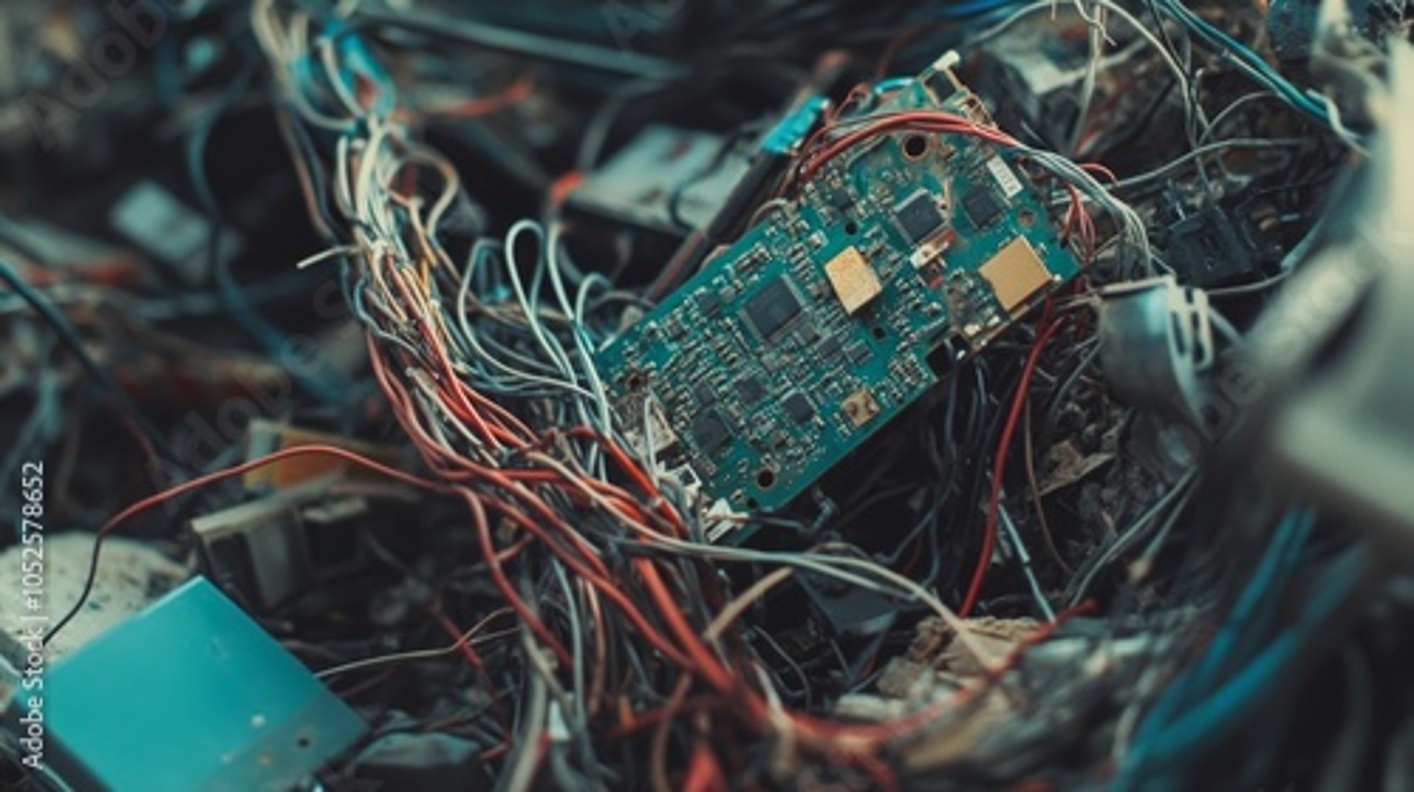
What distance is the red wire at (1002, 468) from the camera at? 49.5 centimetres
